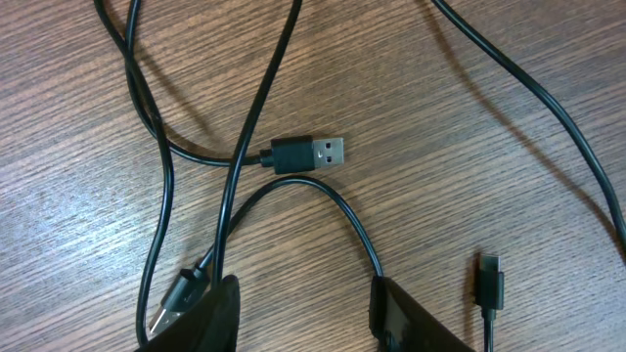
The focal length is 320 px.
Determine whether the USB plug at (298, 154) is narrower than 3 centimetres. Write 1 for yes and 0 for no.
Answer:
1
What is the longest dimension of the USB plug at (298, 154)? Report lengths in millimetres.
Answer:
34 millimetres
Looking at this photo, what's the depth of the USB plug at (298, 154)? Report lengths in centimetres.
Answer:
13.0 centimetres
